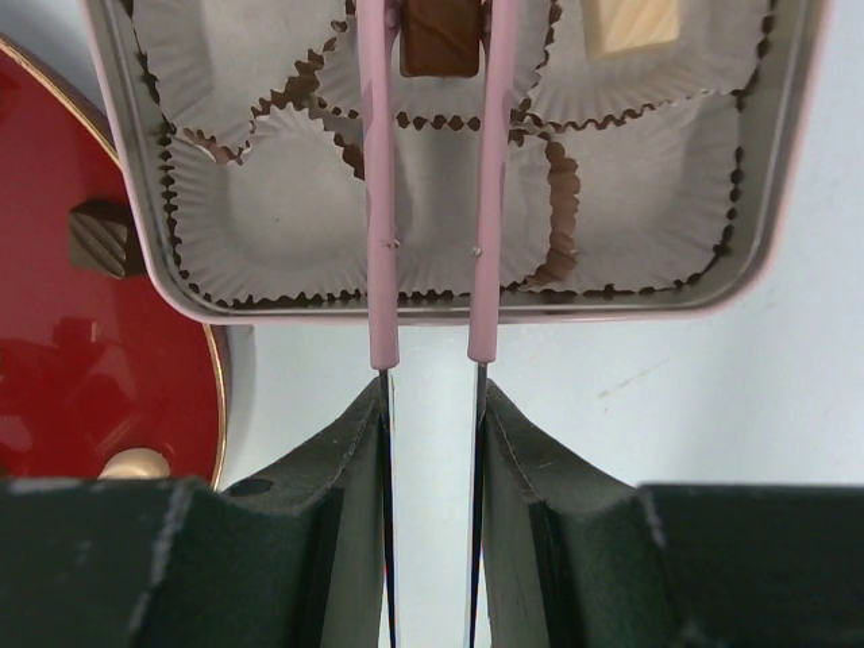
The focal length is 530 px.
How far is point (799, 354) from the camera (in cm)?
21.4
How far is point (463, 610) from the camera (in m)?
0.28
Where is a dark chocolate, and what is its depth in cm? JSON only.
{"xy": [442, 30], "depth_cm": 12.2}
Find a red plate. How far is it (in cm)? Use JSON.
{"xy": [105, 371], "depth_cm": 24.1}
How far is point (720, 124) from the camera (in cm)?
16.4
